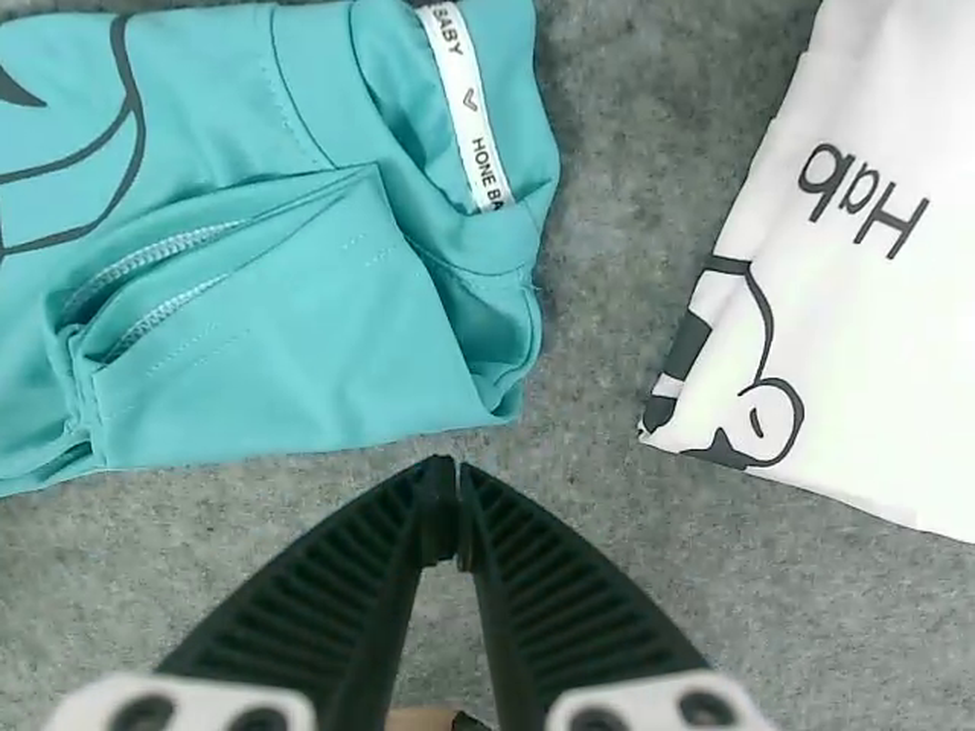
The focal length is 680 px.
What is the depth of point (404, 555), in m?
0.105
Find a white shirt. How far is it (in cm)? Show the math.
Location: (823, 305)
Endpoints: (806, 51), (806, 489)
Span in the image = 489 - 51 = 438 px
Actual span ~ 13.1 cm
Distance from the camera = focal length * actual span / span in the image = 680 * 13.1 / 438 = 20.3 cm
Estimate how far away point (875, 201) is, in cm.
19.2
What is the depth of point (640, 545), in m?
0.251
